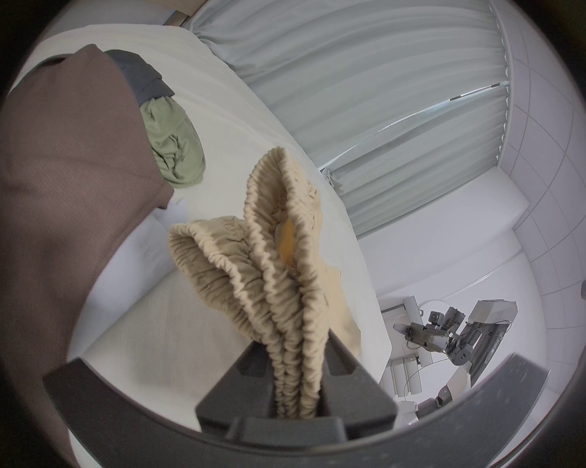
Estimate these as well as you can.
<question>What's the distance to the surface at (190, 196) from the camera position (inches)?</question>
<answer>It's 7.1 in away.</answer>
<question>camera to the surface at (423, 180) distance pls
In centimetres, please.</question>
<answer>The depth is 143.9 cm.</answer>
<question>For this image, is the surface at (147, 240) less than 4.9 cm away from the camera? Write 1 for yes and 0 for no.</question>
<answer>0</answer>
